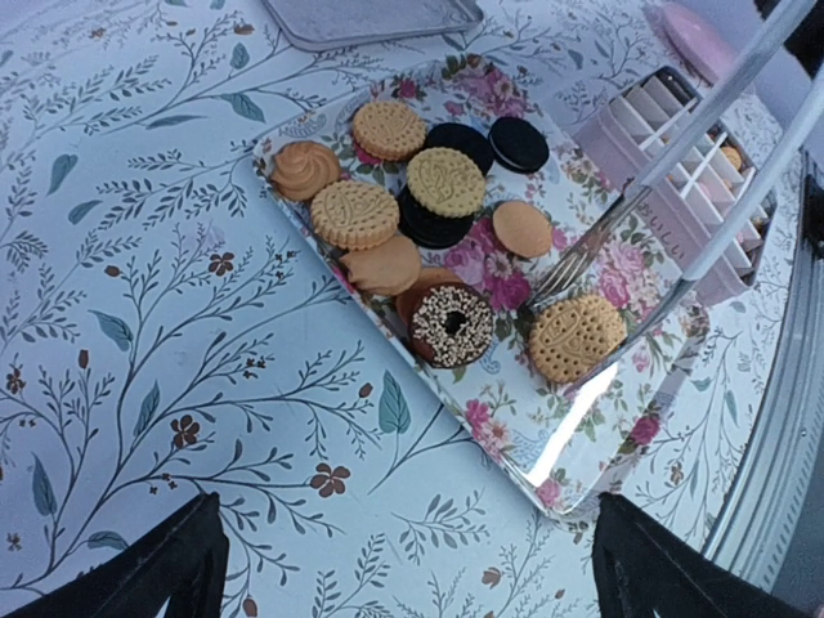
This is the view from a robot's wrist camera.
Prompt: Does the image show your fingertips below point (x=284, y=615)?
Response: No.

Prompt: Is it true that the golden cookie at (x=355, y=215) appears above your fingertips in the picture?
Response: Yes.

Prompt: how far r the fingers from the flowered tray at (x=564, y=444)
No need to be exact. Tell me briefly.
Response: Around 174 mm, I'd say.

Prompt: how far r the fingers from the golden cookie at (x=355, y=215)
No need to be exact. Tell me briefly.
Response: Around 167 mm, I'd say.

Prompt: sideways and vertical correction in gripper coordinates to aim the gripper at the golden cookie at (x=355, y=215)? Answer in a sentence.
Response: It's 28 mm left and 31 mm up in the gripper's frame.

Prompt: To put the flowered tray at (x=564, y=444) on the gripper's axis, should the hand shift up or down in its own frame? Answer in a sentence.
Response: It's down in the gripper's frame.

